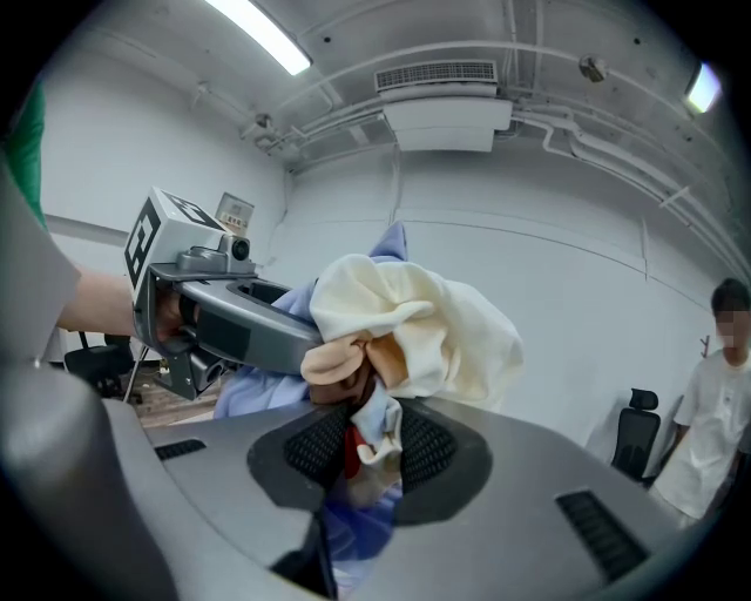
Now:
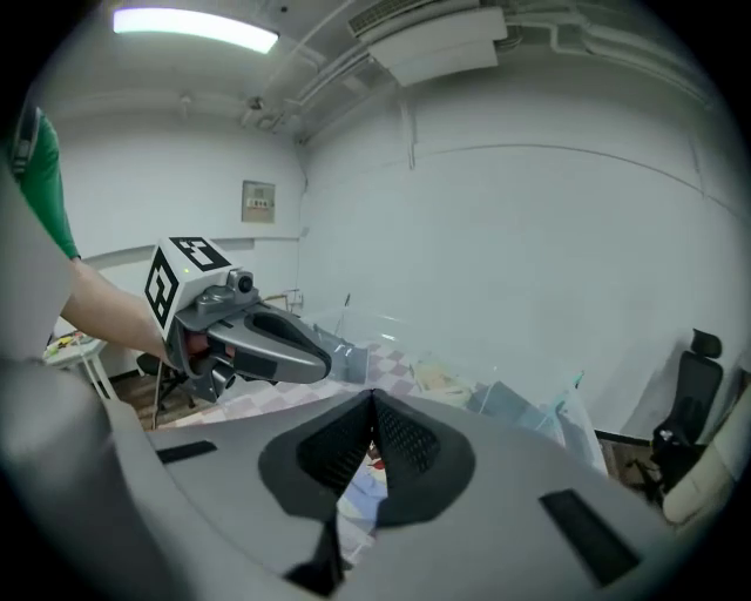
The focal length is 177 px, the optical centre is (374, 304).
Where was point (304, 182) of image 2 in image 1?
[283, 212]
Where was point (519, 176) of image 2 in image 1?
[485, 256]
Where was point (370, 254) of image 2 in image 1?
hidden
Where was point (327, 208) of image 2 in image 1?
[300, 244]
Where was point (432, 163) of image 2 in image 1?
[409, 229]
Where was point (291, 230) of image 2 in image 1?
[258, 256]
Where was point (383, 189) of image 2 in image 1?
[358, 242]
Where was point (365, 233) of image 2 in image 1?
hidden
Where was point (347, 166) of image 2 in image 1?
[330, 209]
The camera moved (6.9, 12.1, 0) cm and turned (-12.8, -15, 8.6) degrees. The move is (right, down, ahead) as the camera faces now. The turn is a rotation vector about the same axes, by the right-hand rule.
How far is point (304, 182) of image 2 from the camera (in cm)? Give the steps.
Match in image 1: (283, 212)
Lens distortion: too large to triangulate
Depth ≈ 227.0 cm
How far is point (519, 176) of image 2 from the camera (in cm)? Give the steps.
Match in image 1: (485, 256)
Lens distortion: too large to triangulate
Depth ≈ 87.3 cm
